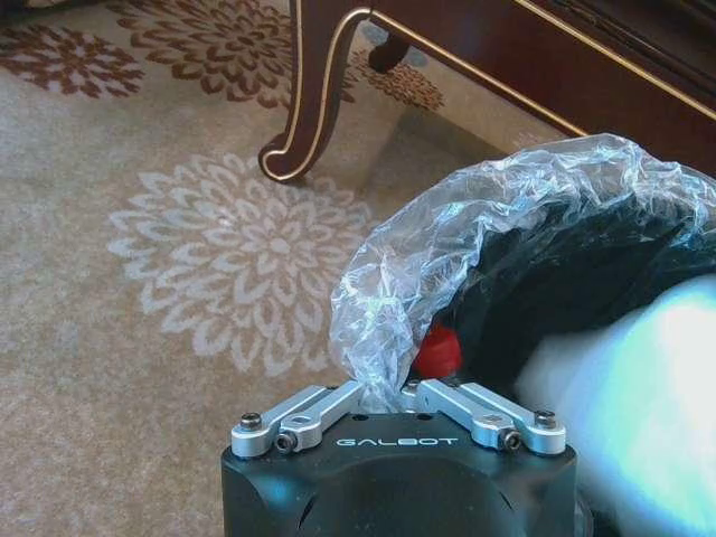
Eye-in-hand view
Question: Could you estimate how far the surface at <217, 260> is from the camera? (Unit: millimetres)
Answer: 616 mm

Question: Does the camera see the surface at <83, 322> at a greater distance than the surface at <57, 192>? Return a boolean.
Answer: false

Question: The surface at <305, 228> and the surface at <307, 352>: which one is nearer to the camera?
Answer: the surface at <307, 352>

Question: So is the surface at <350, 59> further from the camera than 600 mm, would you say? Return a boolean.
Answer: true

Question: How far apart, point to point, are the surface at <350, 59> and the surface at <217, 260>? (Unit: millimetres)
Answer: 902 mm

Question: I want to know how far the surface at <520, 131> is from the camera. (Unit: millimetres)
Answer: 1444 mm

